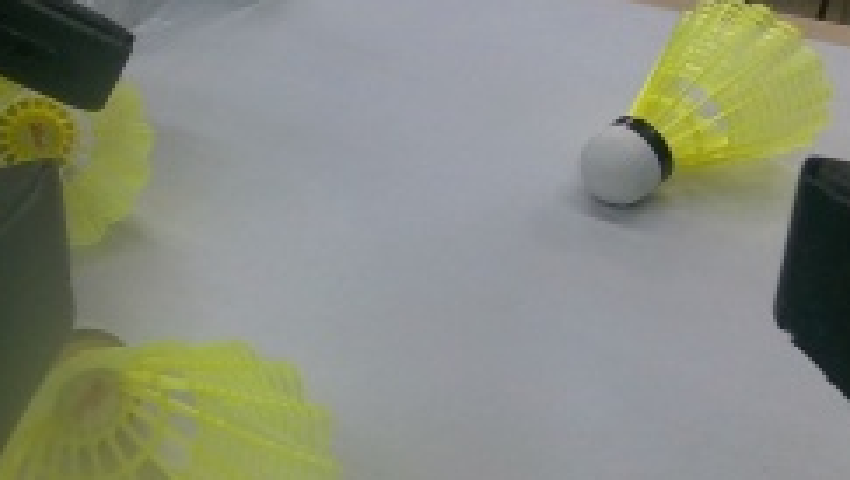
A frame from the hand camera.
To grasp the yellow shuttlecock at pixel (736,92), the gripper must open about 0.069 m.
